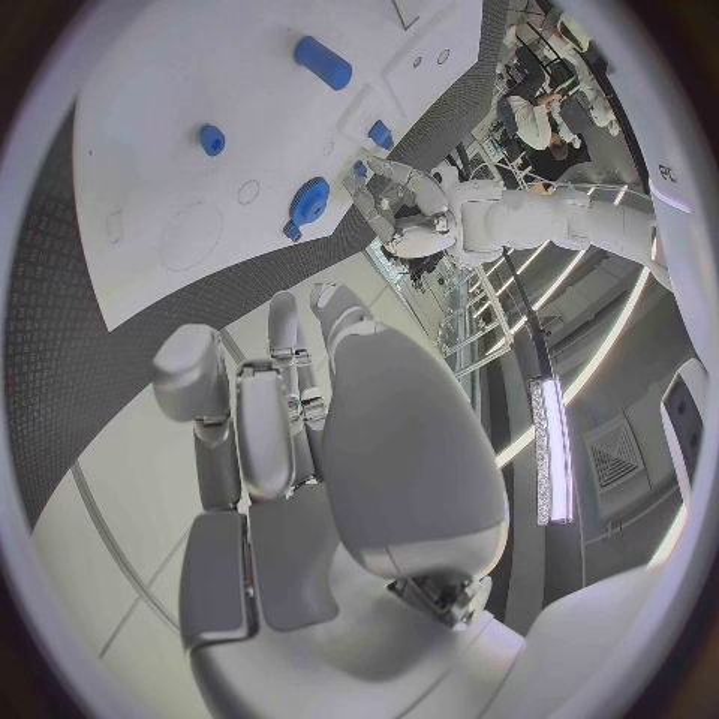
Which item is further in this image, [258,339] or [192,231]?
[258,339]

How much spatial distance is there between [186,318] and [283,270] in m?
0.196

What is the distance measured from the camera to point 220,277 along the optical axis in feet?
0.692

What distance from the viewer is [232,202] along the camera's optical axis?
5.64 inches

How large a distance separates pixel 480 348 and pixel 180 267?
132.59 inches

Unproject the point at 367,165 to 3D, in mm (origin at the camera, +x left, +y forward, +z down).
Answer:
(-22, 242, -224)

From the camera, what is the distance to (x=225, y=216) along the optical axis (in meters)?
0.148

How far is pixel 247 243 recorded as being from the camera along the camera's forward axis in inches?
8.13

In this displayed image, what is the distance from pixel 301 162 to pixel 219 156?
0.312ft

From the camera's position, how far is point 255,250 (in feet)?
0.758

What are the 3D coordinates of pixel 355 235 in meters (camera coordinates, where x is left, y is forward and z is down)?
(-0.008, 0.525, -0.276)

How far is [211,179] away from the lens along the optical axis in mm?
108

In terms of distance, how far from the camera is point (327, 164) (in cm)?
19.9

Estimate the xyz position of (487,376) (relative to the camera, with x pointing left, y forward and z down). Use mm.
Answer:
(-1942, 2539, 199)

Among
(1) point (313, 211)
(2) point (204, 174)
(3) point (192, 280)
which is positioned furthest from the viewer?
(1) point (313, 211)

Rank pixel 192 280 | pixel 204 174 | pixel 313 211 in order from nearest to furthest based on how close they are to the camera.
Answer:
pixel 204 174 → pixel 192 280 → pixel 313 211

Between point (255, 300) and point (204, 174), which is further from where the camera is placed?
point (255, 300)

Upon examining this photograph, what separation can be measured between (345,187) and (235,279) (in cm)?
19.7

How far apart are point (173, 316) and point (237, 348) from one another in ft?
2.797

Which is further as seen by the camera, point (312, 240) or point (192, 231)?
point (312, 240)

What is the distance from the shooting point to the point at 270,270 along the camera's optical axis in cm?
30.8

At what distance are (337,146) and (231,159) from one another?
0.129 metres

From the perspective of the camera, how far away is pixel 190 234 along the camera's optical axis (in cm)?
12.7
